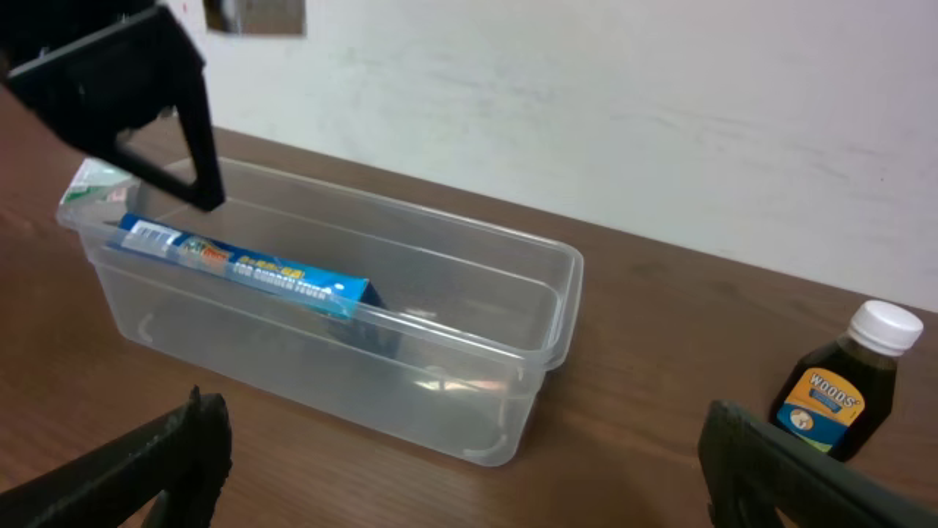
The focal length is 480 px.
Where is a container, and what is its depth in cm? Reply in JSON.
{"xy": [425, 367], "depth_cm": 24.0}
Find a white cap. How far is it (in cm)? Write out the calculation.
Location: (887, 327)
Edges: (874, 351), (896, 306)
Span in pixels = √((896 − 874)² + (351 − 306)²) = 50 px
True span ≈ 3.0 cm
Distance from the camera = focal length × true span ÷ span in pixels = 480 × 3.0 ÷ 50 = 28.8 cm
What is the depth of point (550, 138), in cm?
57.5
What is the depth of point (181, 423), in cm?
8.0
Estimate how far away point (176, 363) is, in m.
0.32
